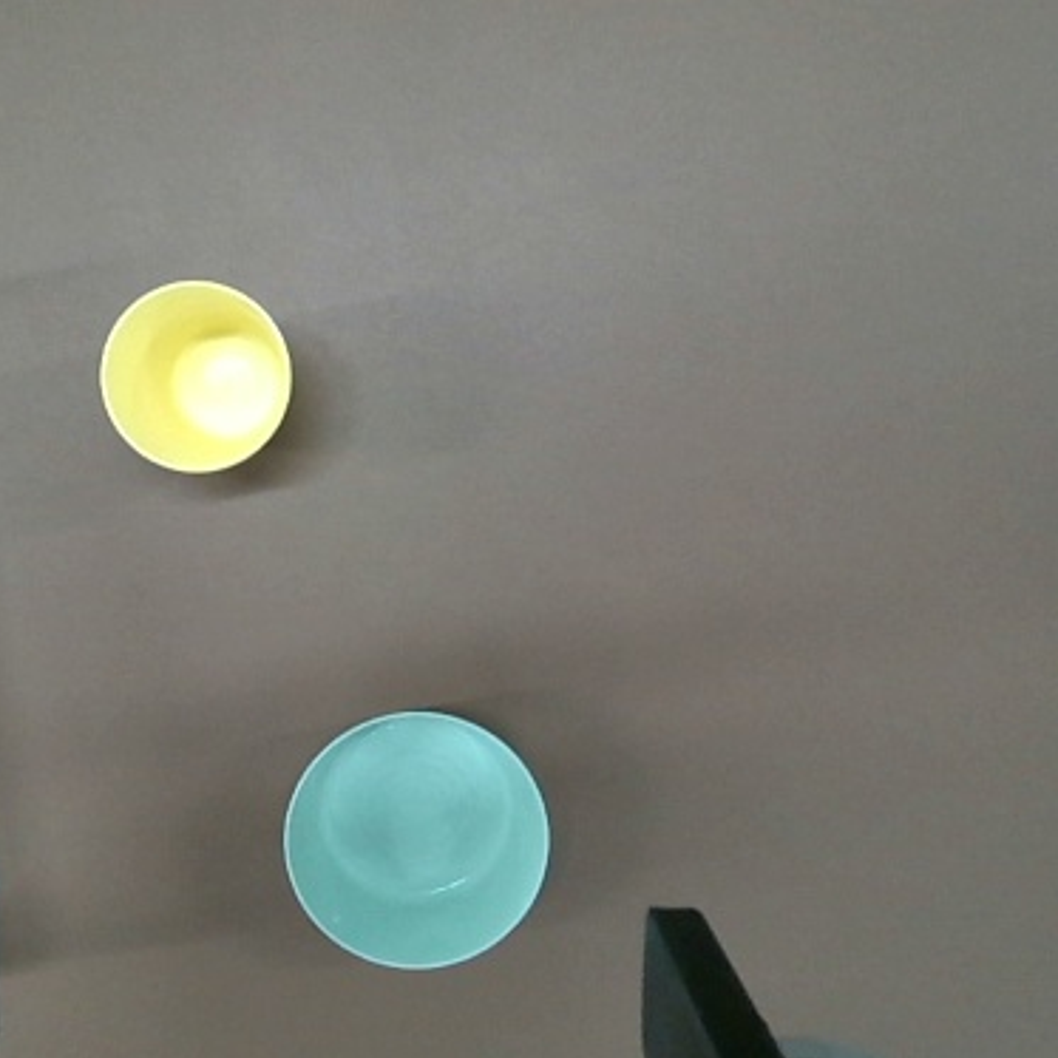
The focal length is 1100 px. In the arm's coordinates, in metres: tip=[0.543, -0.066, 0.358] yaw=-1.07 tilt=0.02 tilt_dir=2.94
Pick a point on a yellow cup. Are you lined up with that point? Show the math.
Yellow cup: at (194, 355)
Spot straight below the gripper: (383, 559)
Offset right in the image ≈ -0.088 m
Offset up in the image ≈ 0.099 m
Image right, in the arm's axes = (cos(yaw), sin(yaw)) = (cos(-1.07), sin(-1.07)) = (0.480, -0.877)
Image up, in the arm's axes = (-sin(yaw), cos(yaw)) = (0.877, 0.480)
Move = offset right · image right + offset up · image up = -0.088 · (0.480, -0.877) + 0.099 · (0.877, 0.480) = (0.045, 0.125) m
Goal = tip + move = (0.543, -0.066) + (0.045, 0.125) = (0.588, 0.059) m
Distance to move = √(0.045² + 0.125²) = 0.133 m
Lined up (within 0.02 m)? 0.133 ≥ 0.02, so no
